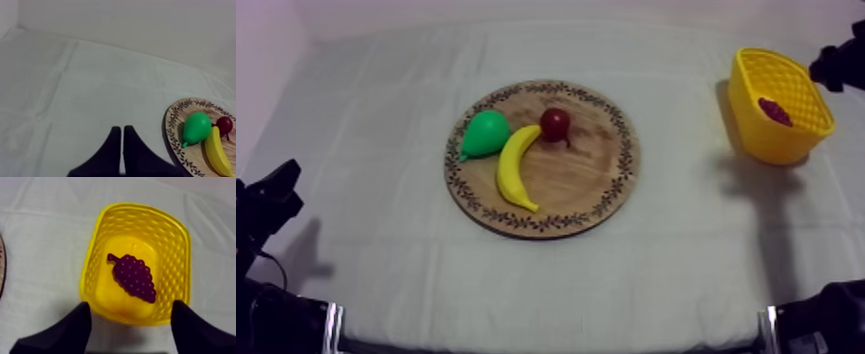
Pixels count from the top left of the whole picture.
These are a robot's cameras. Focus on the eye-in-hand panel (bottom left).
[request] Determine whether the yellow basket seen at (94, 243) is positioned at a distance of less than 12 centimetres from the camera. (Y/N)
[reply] N
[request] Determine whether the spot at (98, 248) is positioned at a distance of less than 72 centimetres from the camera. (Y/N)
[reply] Y
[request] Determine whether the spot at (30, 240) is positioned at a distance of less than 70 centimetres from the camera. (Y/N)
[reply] Y
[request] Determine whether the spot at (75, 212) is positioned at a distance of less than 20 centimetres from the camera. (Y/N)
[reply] N
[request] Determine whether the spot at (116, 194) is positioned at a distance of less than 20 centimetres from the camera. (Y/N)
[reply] N
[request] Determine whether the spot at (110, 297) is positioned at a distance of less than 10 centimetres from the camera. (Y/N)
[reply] N
